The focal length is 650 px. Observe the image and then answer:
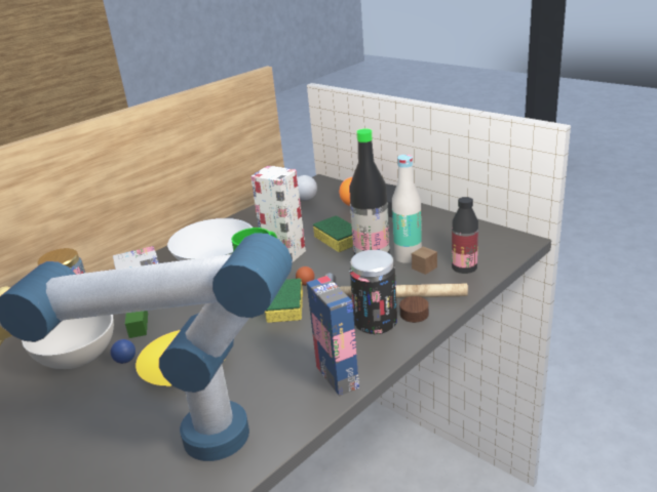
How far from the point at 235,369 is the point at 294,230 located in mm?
395

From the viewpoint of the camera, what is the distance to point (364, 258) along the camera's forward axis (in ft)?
3.78

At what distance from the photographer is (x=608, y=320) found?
2.43 metres

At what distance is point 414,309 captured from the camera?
1.20 m

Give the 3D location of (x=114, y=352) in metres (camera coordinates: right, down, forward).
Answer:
(-0.375, 0.186, 1.148)

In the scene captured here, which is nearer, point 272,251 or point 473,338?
point 272,251

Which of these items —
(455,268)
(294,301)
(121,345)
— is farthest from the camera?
(455,268)

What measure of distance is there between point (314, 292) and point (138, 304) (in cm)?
28.5

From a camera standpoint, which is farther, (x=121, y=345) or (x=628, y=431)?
(x=628, y=431)

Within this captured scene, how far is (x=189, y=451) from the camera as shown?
949 mm

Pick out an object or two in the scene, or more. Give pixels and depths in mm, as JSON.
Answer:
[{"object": "cube", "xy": [424, 260], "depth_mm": 1335}, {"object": "block", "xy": [137, 324], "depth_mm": 1228}, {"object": "bottle", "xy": [406, 212], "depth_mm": 1339}, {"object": "sponge", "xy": [335, 233], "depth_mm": 1473}]

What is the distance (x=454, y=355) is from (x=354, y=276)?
30.40 inches

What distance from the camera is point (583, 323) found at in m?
2.43

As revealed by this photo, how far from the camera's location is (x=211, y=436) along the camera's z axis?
3.093 feet

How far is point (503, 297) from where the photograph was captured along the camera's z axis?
1.60 metres

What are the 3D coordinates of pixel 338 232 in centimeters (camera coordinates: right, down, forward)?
(2.2, -3.1, 147.6)

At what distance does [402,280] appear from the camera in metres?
1.34

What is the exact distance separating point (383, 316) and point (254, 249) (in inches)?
16.68
